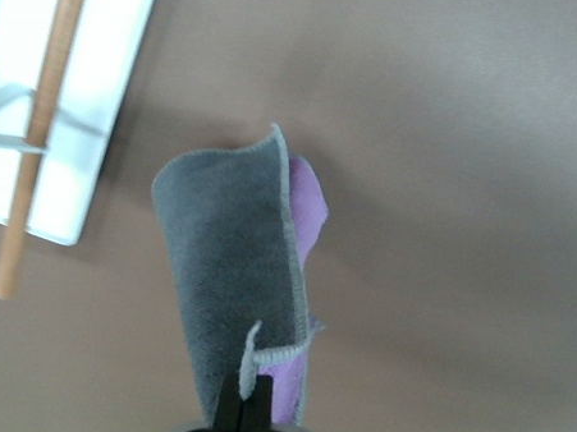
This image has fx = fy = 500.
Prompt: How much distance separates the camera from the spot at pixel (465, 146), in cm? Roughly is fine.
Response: The spot at pixel (465, 146) sits about 43cm away.

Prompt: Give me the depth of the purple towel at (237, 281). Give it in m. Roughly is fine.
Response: The camera is 0.18m from the purple towel at (237, 281).

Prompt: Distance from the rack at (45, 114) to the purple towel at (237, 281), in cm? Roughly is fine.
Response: 19cm or so.

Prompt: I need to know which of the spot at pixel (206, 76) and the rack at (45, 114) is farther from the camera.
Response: The more distant is the spot at pixel (206, 76).

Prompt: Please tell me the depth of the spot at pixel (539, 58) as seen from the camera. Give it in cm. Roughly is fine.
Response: 40cm, roughly.

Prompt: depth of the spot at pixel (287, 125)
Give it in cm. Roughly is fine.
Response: That's 41cm.

